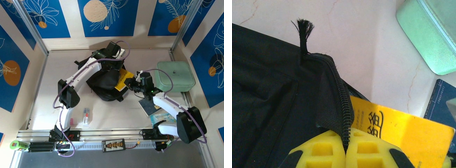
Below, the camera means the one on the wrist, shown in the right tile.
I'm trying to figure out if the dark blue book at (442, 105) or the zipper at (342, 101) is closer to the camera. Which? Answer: Closer: the zipper
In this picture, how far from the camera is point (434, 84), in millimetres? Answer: Roughly 363mm from the viewpoint.
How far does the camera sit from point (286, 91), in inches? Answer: It's 10.4in away.
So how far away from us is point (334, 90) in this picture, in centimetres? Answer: Somewhere near 9.9cm.
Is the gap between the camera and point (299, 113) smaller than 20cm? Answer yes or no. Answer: No
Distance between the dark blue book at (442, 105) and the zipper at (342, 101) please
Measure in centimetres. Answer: The distance is about 36.6cm.
